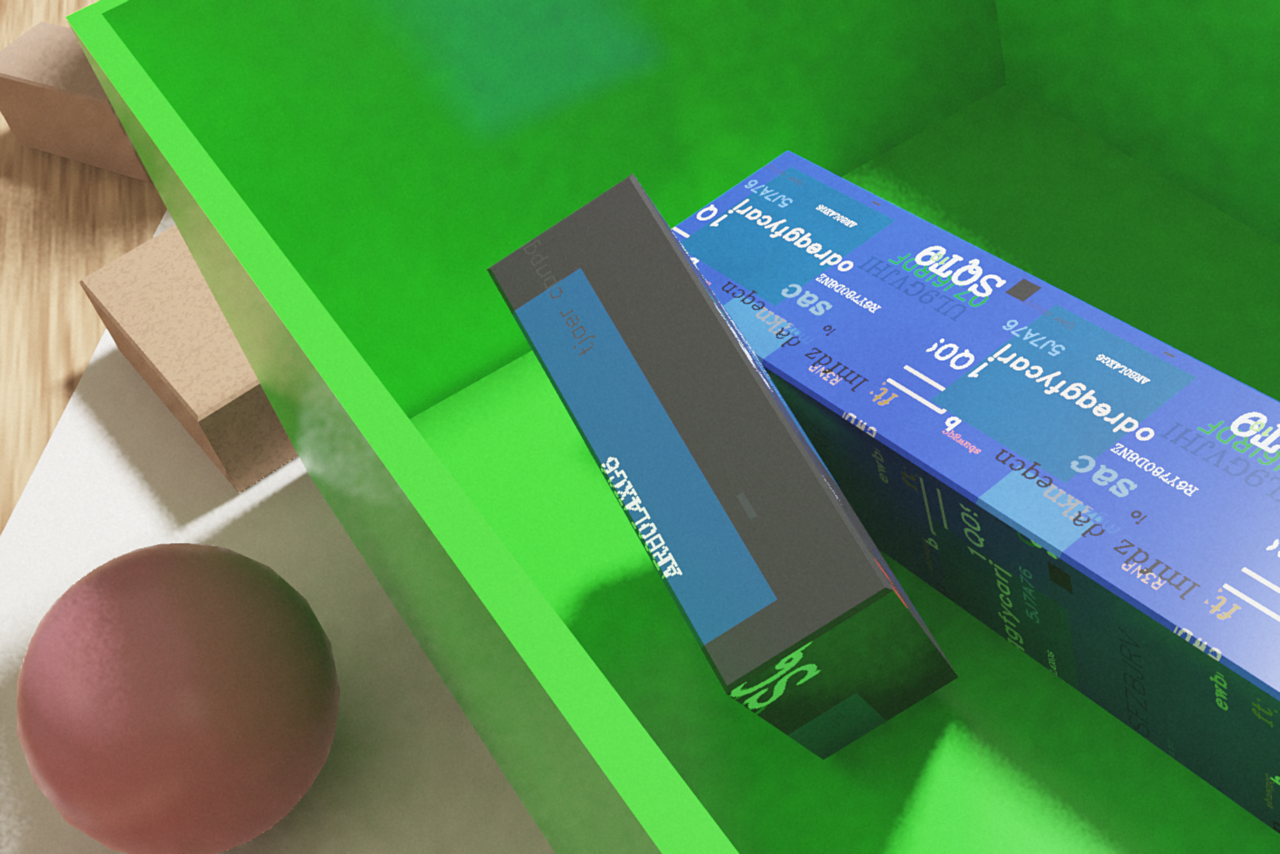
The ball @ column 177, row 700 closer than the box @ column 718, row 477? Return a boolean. False
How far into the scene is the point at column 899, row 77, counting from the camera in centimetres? 42.9 centimeters
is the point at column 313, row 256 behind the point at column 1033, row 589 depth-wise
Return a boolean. True
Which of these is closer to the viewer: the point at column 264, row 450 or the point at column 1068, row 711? The point at column 1068, row 711
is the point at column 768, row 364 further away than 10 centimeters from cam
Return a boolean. True
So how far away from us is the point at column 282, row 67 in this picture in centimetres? 35.2 centimeters
